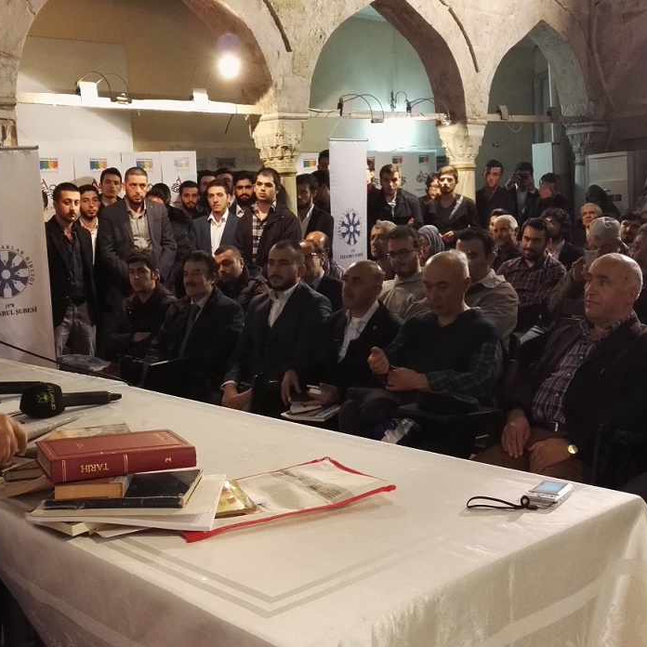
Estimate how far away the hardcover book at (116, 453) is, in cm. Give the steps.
Endpoints: (38, 462), (196, 449)
Physical size ≈ 27.3 cm
Size in the image = sqrt((196 - 38)^2 + (462 - 449)^2) = 159 px
Focal length ≈ 820 px
Depth = focal length * physical size / size in the image = 820 * 27.3 / 159 = 140.8 cm
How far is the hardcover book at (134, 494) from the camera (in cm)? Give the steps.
Endpoints: (53, 492), (193, 490)
Physical size ≈ 24.3 cm
Size in the image = sqrt((193 - 53)^2 + (492 - 490)^2) = 140 px
Depth = focal length * physical size / size in the image = 820 * 24.3 / 140 = 142.3 cm
